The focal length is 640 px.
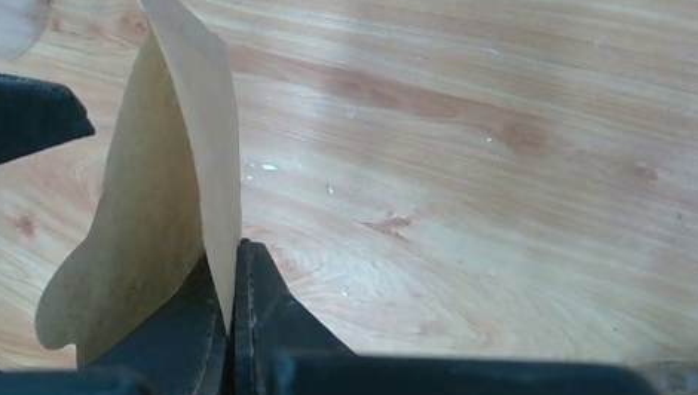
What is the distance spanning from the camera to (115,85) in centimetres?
38.4

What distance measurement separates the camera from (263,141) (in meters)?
0.351

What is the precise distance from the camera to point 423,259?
0.326 m

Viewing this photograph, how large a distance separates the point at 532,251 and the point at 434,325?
59mm

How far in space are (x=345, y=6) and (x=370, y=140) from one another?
70 millimetres

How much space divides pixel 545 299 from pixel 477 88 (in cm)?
10.1

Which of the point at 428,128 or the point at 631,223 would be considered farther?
the point at 428,128

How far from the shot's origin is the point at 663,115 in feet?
0.943

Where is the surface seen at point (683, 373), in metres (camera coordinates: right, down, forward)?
(0.130, 0.069, 0.280)

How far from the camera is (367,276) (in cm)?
33.7

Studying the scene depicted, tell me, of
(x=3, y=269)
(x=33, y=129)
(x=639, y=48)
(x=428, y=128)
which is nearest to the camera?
(x=33, y=129)

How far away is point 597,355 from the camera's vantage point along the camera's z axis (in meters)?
0.303

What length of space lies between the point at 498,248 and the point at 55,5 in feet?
1.037

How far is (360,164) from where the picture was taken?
333 millimetres

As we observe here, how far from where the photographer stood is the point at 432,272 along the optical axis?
325mm

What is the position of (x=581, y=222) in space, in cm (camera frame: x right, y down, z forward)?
(9.9, 1.0, 30.1)

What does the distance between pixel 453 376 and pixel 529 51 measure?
28.8 cm

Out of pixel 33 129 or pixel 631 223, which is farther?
pixel 631 223

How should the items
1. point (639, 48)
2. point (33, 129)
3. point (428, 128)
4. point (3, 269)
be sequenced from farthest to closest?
1. point (3, 269)
2. point (428, 128)
3. point (639, 48)
4. point (33, 129)

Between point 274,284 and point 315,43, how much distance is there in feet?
0.807

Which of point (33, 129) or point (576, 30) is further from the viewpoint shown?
point (576, 30)

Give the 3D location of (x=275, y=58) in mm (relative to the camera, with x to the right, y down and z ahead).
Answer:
(-41, -76, 345)

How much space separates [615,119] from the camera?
293mm
